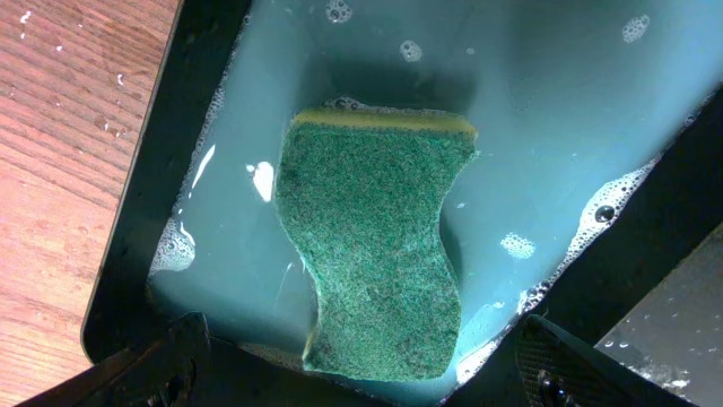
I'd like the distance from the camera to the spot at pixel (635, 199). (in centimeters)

Maybe 15.5 cm.

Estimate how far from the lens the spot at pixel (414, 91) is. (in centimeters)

About 14.2 cm from the camera.

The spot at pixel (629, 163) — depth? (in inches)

The depth is 6.0 in.

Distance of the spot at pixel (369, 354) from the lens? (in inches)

I'd say 6.4 in.

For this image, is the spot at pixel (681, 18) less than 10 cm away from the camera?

no

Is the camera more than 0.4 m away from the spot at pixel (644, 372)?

no

